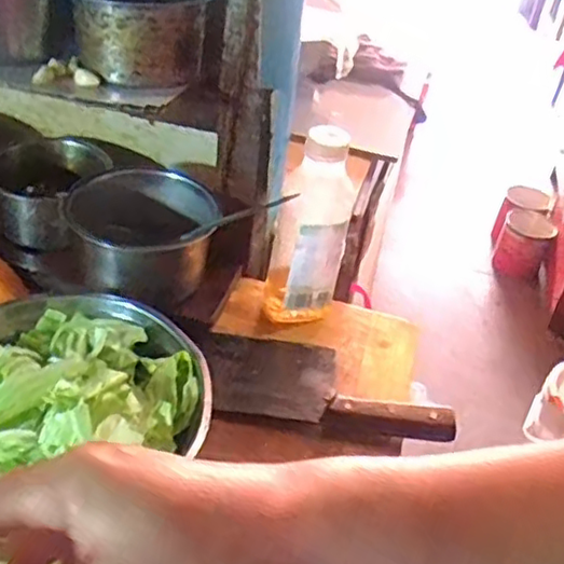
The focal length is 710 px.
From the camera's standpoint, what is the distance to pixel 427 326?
1.968 m

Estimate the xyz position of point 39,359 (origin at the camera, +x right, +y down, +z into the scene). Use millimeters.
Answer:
(-208, 66, 601)

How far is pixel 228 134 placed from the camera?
2.263 ft

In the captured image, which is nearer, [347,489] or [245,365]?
[347,489]

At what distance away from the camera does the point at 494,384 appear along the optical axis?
1.928m

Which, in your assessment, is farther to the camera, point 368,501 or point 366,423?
point 366,423

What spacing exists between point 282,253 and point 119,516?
0.489m

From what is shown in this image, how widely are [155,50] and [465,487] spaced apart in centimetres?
44.9

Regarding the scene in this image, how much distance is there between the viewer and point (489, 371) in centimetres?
193.9

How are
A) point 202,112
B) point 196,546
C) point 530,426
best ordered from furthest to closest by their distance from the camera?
point 530,426, point 202,112, point 196,546

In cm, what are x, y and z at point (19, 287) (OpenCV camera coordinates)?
(-26.4, 0.5, 70.6)

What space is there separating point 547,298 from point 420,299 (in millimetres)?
508

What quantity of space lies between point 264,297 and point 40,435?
1.002 ft

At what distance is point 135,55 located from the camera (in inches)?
23.73

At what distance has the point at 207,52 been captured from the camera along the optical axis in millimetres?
646

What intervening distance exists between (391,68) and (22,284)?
2.424 feet

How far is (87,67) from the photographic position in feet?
2.015

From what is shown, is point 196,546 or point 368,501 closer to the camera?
point 196,546

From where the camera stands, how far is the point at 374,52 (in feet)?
3.961

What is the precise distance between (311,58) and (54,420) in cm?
78.6

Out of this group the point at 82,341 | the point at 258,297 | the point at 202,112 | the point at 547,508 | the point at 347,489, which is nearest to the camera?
the point at 347,489

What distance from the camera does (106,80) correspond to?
614 millimetres

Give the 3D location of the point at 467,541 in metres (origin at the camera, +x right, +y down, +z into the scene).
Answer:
(0.076, 0.108, 0.301)
